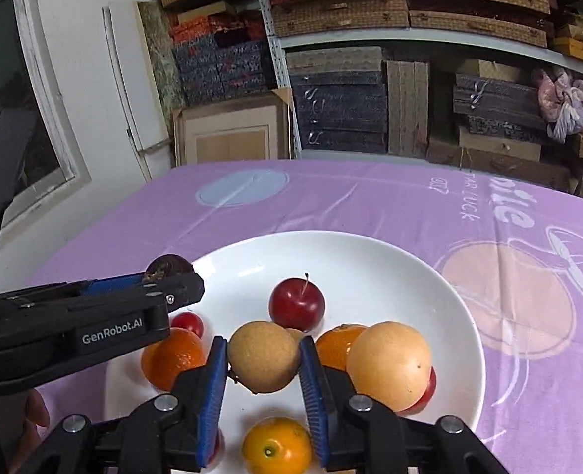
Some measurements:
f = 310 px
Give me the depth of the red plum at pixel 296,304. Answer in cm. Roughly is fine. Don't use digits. twenty-one centimetres
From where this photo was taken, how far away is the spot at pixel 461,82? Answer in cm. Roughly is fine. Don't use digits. eighty-nine centimetres
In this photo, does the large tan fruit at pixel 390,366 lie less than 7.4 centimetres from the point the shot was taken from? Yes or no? no
